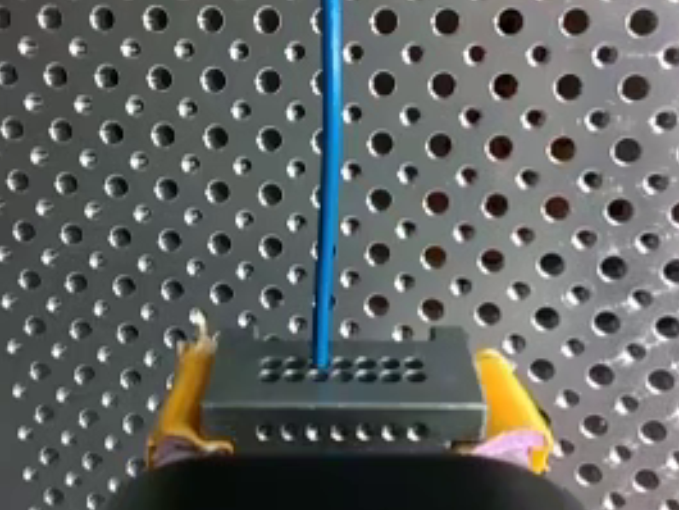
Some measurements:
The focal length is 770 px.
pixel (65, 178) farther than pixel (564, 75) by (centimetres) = 4.3
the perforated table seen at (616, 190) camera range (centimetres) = 25.8
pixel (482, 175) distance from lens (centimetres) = 26.5
